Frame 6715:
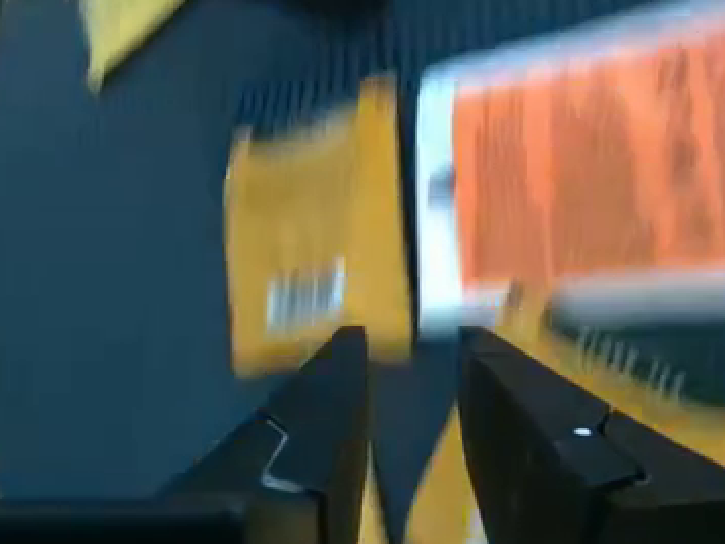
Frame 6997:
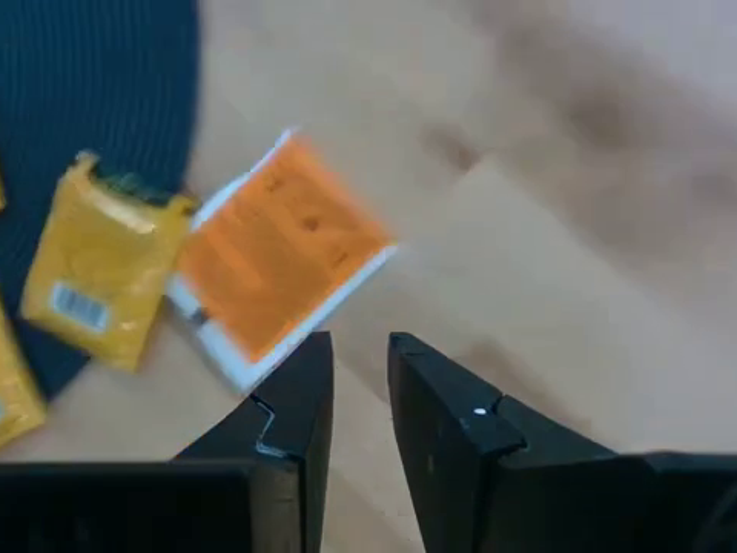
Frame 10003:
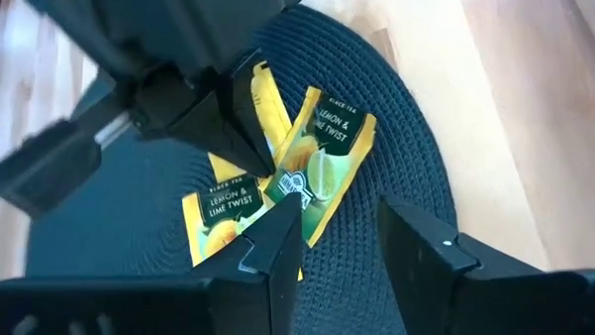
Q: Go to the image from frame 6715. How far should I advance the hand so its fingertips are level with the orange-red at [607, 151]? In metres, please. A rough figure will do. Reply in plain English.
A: I'd say 0.05 m.
